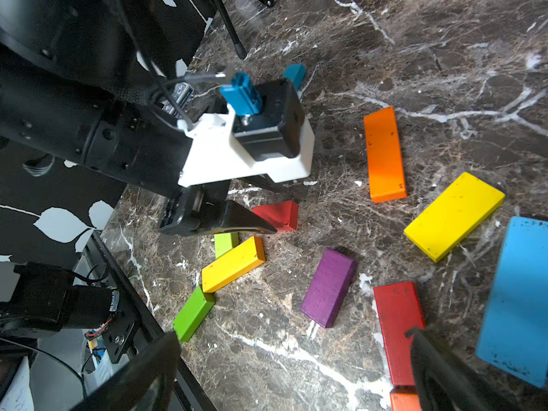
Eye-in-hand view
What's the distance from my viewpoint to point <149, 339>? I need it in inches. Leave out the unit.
13.7
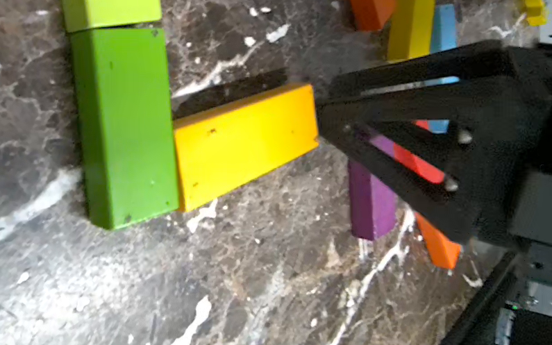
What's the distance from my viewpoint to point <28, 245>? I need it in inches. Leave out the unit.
5.3
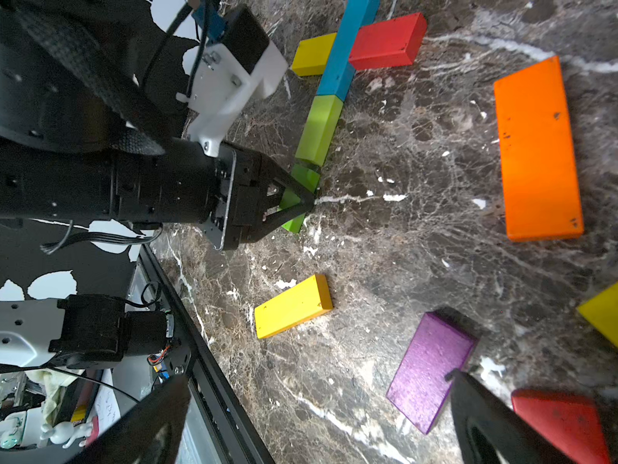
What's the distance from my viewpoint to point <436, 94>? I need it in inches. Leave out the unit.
7.6
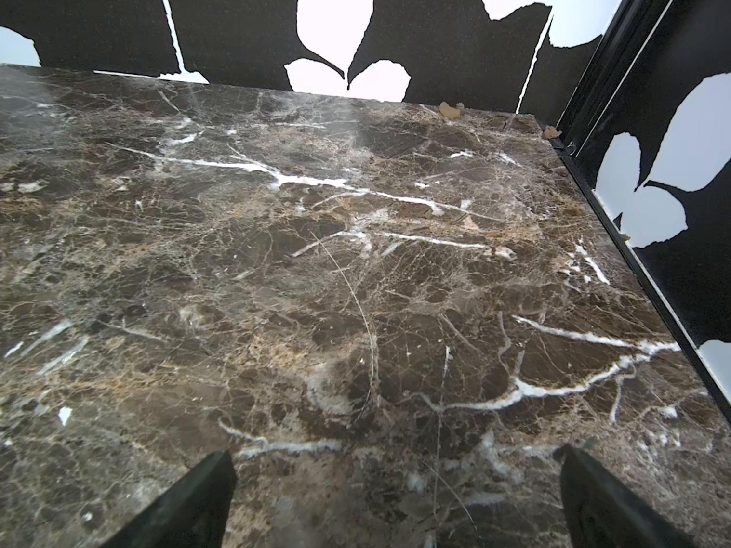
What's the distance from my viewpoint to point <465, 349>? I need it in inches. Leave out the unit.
7.7
